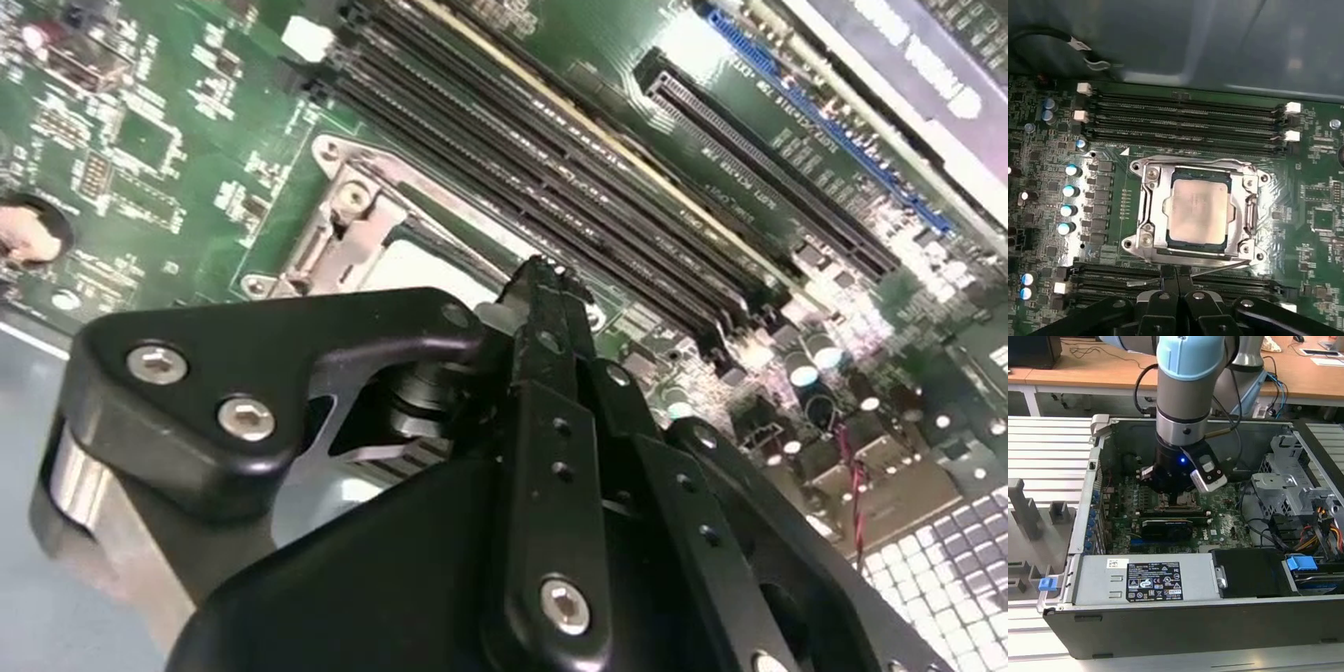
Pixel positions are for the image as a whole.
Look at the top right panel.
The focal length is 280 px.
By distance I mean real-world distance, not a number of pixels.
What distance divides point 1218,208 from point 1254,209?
1.02 inches

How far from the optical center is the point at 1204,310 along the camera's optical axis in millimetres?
103

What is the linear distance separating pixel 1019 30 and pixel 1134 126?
91 mm

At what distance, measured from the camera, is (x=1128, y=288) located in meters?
0.189

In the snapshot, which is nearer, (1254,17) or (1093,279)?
(1254,17)

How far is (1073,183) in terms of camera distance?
0.196 m

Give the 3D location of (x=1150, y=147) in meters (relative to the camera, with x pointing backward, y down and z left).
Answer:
(-0.204, -0.015, 0.019)

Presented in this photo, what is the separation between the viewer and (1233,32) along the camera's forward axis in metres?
0.146

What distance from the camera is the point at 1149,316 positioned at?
0.097 metres

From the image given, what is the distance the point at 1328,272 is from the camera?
20.3cm

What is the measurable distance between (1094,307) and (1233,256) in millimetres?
118

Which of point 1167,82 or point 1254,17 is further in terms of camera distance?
point 1167,82

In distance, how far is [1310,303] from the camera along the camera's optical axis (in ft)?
0.654

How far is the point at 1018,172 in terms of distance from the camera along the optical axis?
0.623 ft

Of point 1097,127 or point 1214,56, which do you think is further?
point 1097,127

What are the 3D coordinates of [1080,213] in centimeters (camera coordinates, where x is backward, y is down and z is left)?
(-19.4, 3.3, 6.8)

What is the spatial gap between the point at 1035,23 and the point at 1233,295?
0.680ft

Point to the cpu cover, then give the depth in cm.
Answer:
(1148,210), 19.4 cm
